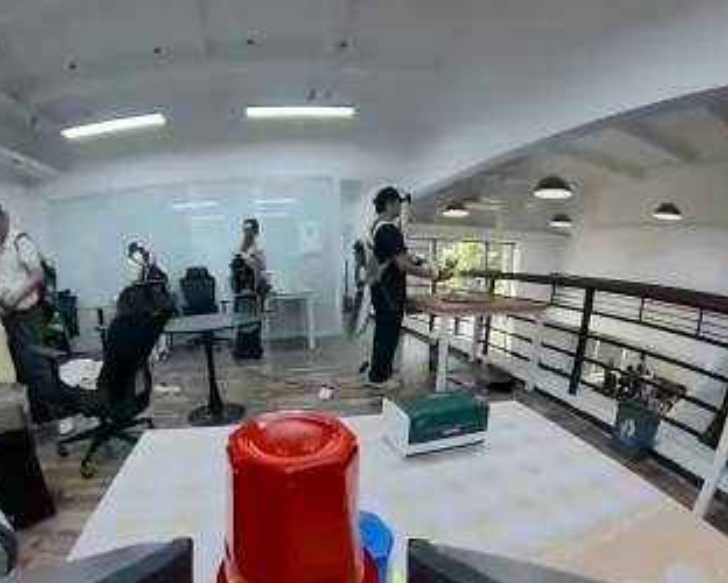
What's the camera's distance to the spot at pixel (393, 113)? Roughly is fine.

16 feet

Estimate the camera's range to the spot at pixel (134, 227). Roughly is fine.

14 feet

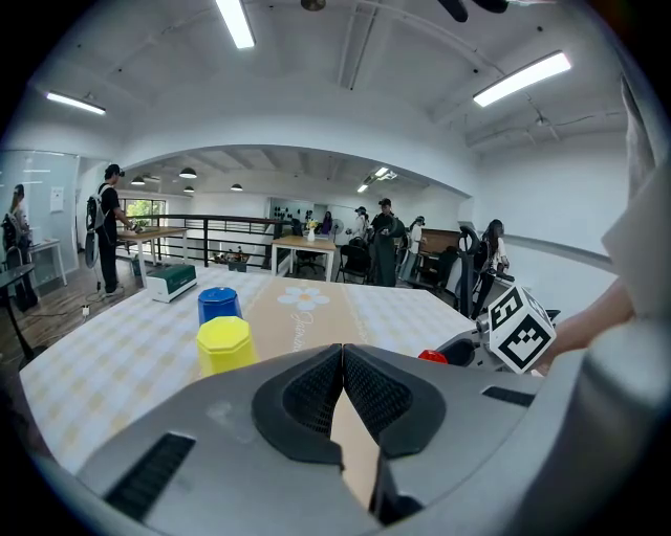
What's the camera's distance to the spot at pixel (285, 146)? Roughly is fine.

6 feet

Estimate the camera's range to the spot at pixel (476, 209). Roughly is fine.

8 feet

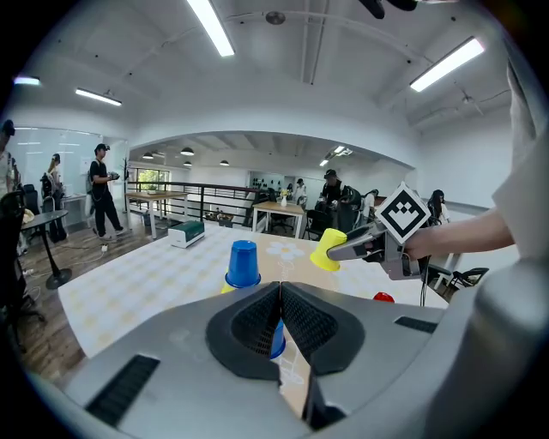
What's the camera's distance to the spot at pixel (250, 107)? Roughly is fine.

7 feet

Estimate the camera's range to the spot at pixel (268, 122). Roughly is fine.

7 feet

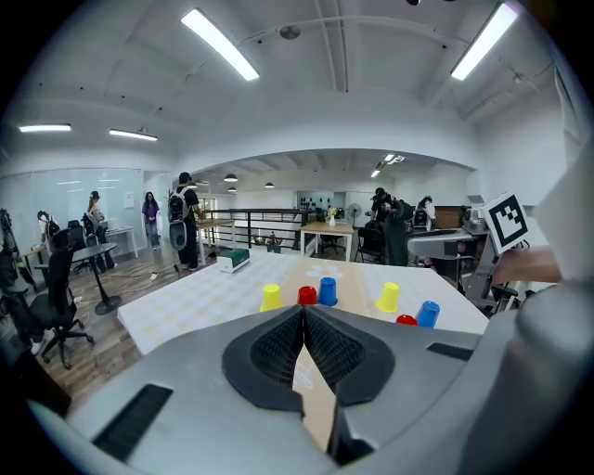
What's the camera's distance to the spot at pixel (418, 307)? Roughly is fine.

1 foot

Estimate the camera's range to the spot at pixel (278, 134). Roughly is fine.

8 feet

